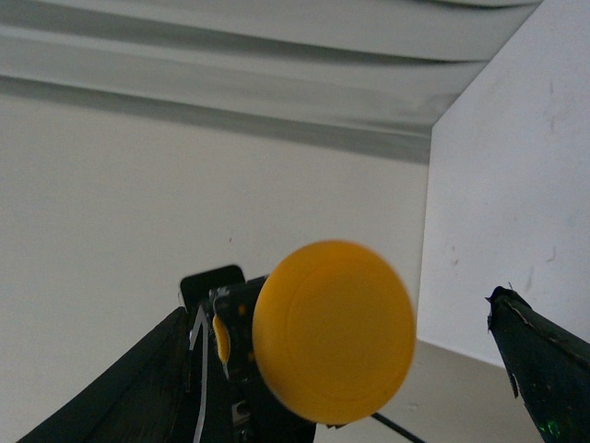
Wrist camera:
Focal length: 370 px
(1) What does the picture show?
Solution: A round yellow-orange object on a black fixture is seen close up between dark gripper parts, with pale surfaces behind it.
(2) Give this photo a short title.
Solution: Round yellow object by a gripper
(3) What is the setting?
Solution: It's a plain, pale area with scuffed white and grey surfaces and ridged panelling.
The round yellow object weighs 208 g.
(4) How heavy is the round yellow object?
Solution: 208 g
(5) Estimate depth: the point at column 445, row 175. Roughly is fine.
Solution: roughly 74 cm
